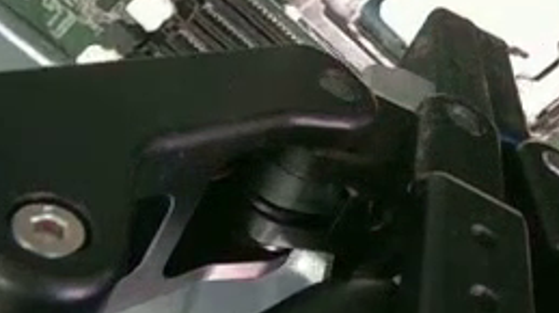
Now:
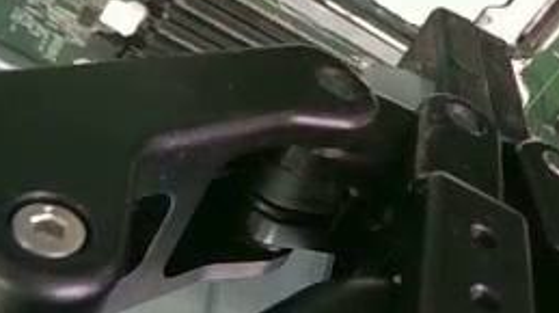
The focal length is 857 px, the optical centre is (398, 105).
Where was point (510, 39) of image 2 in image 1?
[532, 113]
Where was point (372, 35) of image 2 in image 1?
hidden
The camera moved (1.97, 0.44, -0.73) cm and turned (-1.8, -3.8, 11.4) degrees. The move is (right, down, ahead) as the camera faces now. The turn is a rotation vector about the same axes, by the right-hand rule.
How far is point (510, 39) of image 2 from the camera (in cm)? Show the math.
Same point in image 1: (532, 113)
Lens distortion: small
Without the rotation = (532, 113) rotated by (1.8, 3.8, -11.4) degrees = (587, 53)
Parallax in x = 587 - 510 = 77 px
Pixels from centre = 587 - 398 = 189 px
Depth = (focal length * move right - pixels from centre * move ahead) / parallax = (857 * 1.97 - 189 * (-0.73)) / 77 = (1688.29 - (-137.97)) / 77 = 1826.26 / 77 = 23.7 cm
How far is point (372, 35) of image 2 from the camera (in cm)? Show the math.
Same point in image 1: hidden, so can't triangulate
Depth by eye ≈ 24.0 cm
